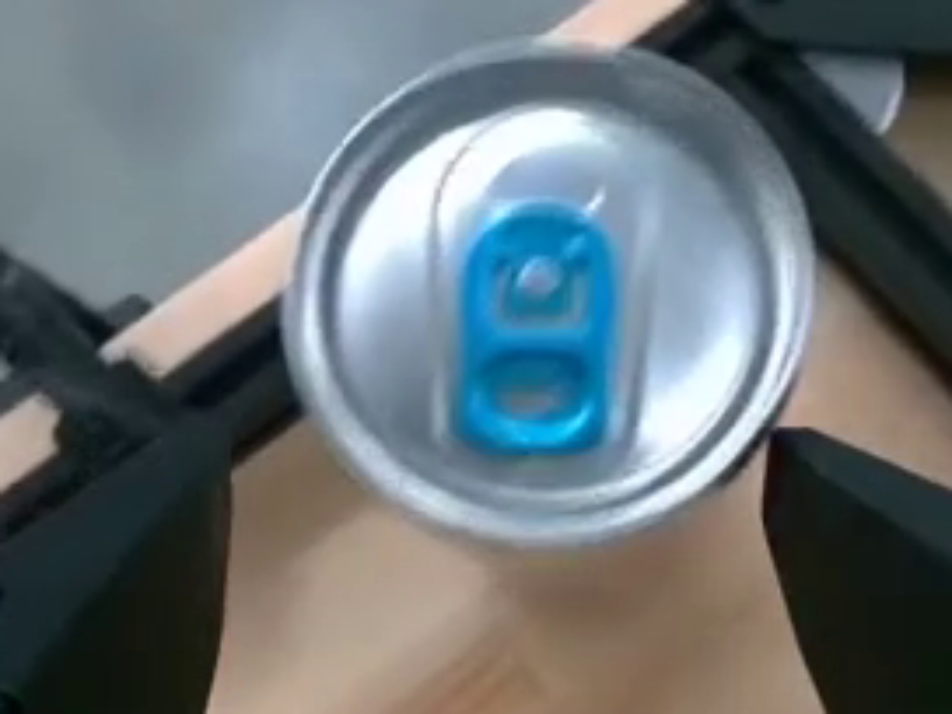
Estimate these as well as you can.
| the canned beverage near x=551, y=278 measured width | 0.051 meters |
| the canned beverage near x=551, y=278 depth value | 0.113 meters |
